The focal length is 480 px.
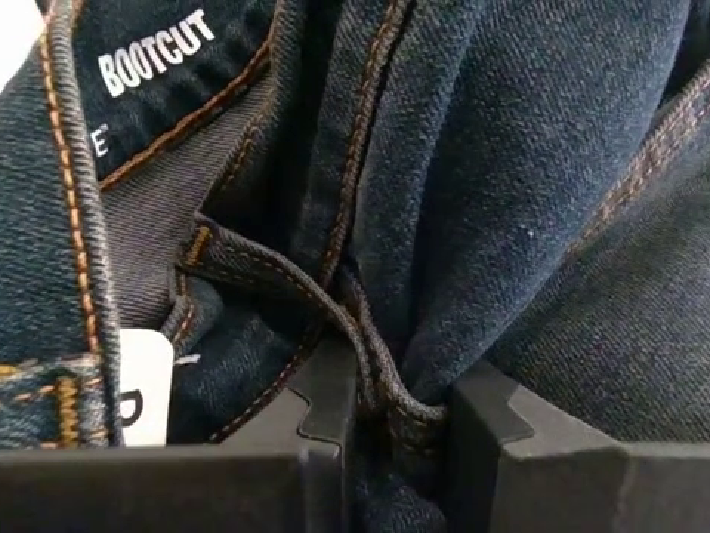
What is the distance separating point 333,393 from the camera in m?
0.071

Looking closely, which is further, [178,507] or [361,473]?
[361,473]

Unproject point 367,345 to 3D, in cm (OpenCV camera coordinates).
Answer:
(0.2, 1.4, 8.6)

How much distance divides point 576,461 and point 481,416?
0.021 metres

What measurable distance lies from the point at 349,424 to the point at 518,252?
39mm

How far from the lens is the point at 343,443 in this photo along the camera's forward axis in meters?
0.060

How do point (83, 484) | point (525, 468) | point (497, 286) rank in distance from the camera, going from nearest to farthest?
point (83, 484), point (525, 468), point (497, 286)

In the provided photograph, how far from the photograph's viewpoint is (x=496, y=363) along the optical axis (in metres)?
0.097

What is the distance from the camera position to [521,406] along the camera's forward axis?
6.9cm

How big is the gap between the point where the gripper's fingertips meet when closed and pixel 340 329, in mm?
19

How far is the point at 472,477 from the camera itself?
6.8 centimetres

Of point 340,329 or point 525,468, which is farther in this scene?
point 340,329

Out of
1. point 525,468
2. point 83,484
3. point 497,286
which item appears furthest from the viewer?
point 497,286

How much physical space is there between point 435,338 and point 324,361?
19 millimetres

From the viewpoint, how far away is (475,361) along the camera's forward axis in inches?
3.30

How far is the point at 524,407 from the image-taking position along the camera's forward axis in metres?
0.068

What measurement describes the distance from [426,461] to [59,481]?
2.46 inches

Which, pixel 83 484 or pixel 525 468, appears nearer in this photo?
pixel 83 484

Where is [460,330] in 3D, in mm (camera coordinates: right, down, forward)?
(17, 11, 79)

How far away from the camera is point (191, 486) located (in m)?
0.033

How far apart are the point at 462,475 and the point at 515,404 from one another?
14 mm

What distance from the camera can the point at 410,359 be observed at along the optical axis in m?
0.082

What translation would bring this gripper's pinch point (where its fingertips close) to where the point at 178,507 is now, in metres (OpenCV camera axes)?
(-0.021, -0.001, -0.075)

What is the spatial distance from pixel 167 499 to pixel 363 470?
0.198 ft

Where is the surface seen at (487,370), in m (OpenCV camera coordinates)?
(0.022, 0.018, 0.081)
